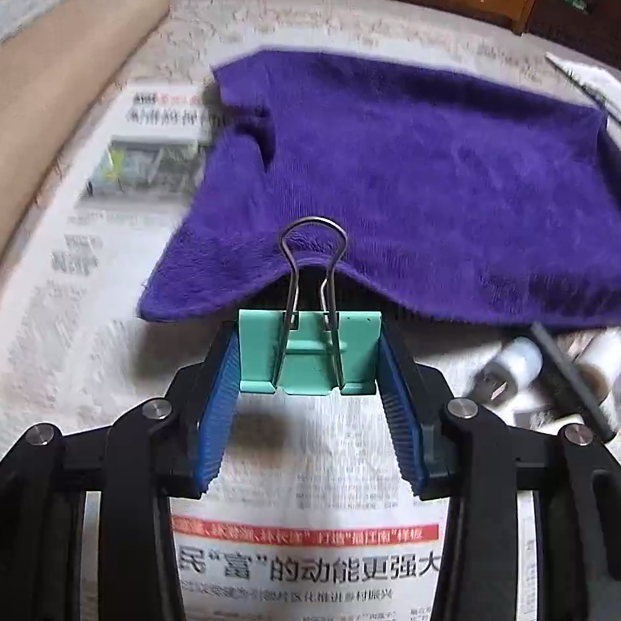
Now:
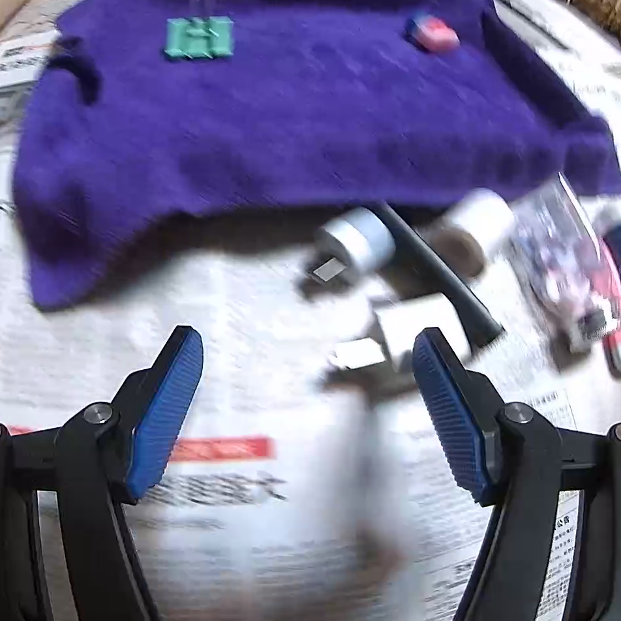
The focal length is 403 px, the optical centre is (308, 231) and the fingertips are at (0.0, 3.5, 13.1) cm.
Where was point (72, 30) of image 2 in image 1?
[234, 91]
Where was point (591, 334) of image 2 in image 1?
out of view
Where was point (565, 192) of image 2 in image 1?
out of view
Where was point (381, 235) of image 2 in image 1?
[535, 359]
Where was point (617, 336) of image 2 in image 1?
out of view
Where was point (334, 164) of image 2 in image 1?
[497, 288]
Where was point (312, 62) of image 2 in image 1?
[459, 167]
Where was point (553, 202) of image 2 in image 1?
out of view
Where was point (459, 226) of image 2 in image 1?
[596, 365]
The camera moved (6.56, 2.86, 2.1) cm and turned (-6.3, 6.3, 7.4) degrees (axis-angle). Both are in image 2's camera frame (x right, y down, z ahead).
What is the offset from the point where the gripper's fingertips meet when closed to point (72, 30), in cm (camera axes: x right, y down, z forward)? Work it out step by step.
Same point in image 1: (234, 91)
Lens distortion: too large to triangulate
Estimated depth ≈ 18.9 cm
Right of the camera ≈ -14.2 cm
Down from the camera ≈ -12.1 cm
Offset = (right, down, depth) - fingertips = (-14.2, -12.1, 18.9) - (0.0, 3.5, 13.1) = (-14.2, -15.6, 5.8) cm
Is that point where the fingertips would close? no
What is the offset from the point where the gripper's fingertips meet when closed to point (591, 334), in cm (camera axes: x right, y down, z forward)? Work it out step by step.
Same point in image 1: out of view, so can't triangulate
Estimated depth ≈ 13.7 cm
Right of the camera ≈ 12.2 cm
Down from the camera ≈ 4.4 cm
Offset = (right, down, depth) - fingertips = (12.2, 4.4, 13.7) - (0.0, 3.5, 13.1) = (12.2, 0.9, 0.6) cm
Is that point where the fingertips would close? no
